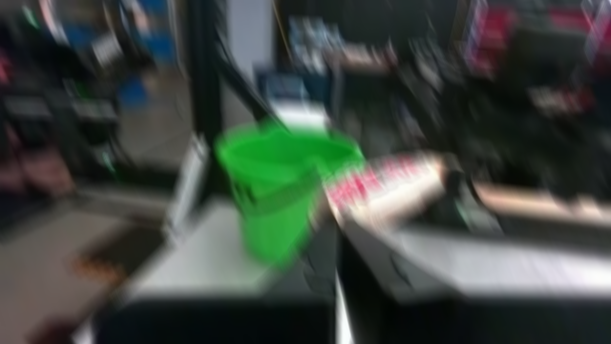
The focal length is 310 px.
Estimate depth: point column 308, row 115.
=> About 2.12 meters from the camera.
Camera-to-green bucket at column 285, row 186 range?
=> I'd estimate 0.30 meters.
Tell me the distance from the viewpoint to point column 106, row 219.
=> Close to 1.86 meters.
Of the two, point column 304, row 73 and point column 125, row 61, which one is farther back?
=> Point column 304, row 73.
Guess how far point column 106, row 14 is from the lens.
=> Depth: 3.03 meters.
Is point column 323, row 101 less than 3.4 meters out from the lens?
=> Yes.
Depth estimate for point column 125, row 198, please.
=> It's roughly 2.10 meters from the lens.
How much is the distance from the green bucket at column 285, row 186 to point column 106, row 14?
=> 3.70 meters or so.
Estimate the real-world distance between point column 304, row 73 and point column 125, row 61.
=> My estimate is 1.73 meters.
